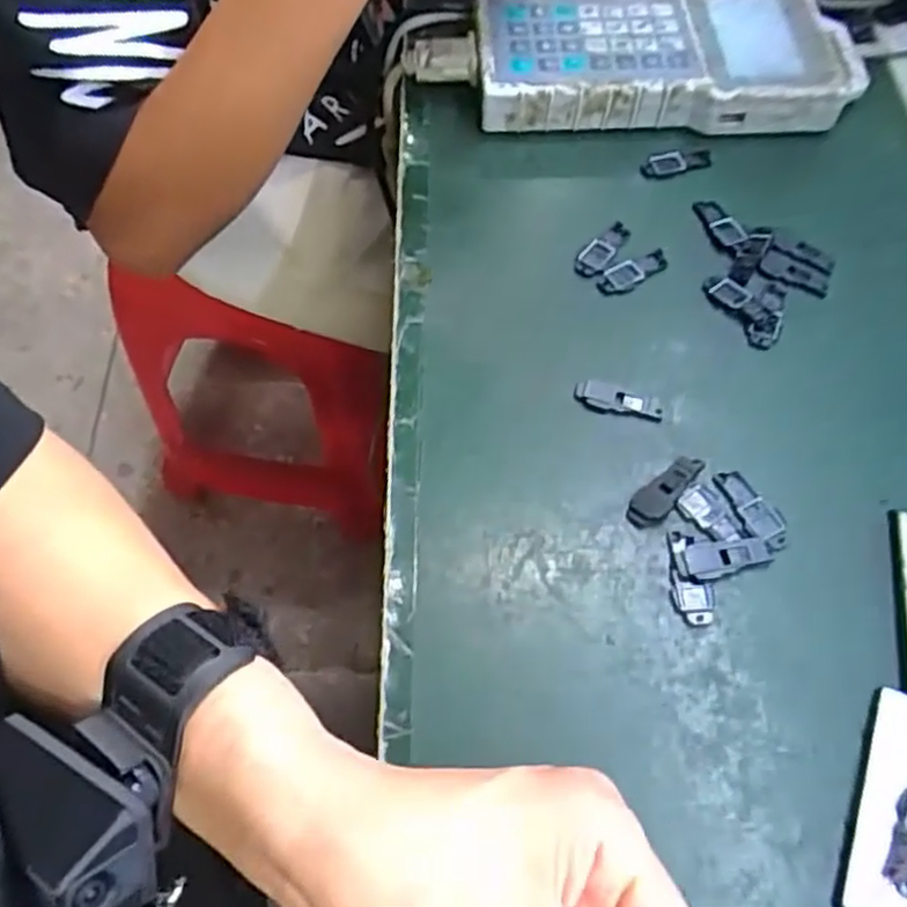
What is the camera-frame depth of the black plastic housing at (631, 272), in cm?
41.7
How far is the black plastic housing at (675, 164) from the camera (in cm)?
45.5
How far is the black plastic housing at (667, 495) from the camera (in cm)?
35.3
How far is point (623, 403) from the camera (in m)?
0.374
